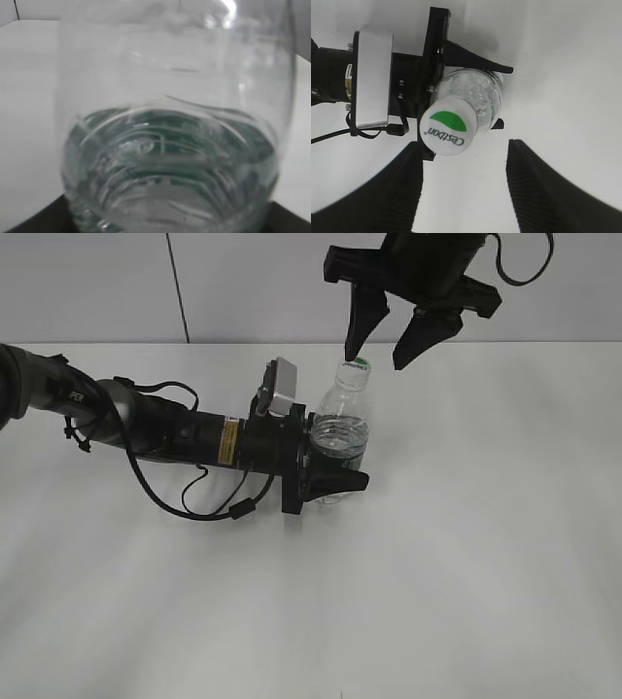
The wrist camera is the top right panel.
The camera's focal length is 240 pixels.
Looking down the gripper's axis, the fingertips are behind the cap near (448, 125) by 0.8 centimeters.
